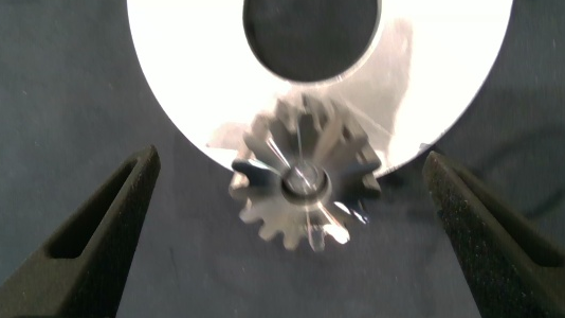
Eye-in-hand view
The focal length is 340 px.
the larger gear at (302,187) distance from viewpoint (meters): 0.11
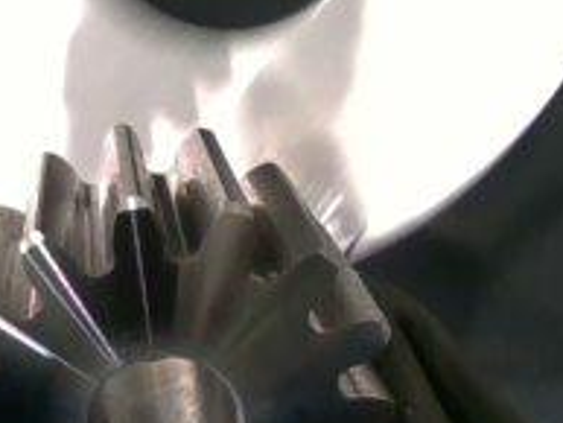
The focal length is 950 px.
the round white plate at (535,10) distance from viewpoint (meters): 0.18
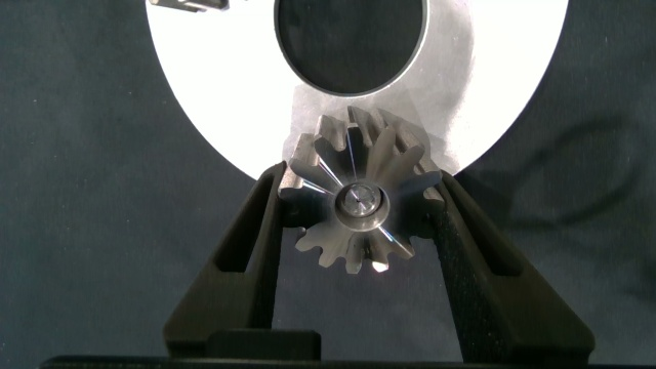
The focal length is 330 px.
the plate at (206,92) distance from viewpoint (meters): 0.13
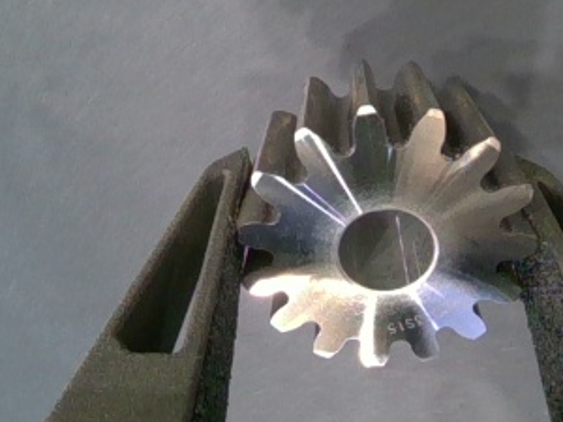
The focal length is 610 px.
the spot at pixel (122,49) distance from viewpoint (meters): 0.17
